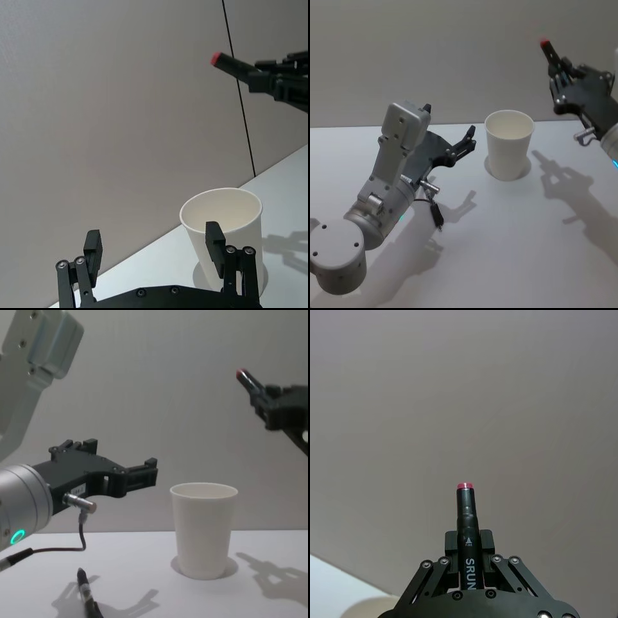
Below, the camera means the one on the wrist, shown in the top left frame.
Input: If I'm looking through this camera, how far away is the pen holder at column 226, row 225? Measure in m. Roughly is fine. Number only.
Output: 0.32
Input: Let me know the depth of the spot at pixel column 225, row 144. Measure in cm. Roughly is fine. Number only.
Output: 49
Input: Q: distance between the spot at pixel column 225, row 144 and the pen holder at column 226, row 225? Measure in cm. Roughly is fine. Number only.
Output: 21
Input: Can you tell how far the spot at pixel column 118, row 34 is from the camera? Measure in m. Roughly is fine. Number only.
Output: 0.36
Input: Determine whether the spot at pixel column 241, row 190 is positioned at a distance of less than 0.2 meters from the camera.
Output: No
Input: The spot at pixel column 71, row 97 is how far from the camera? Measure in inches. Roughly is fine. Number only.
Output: 13
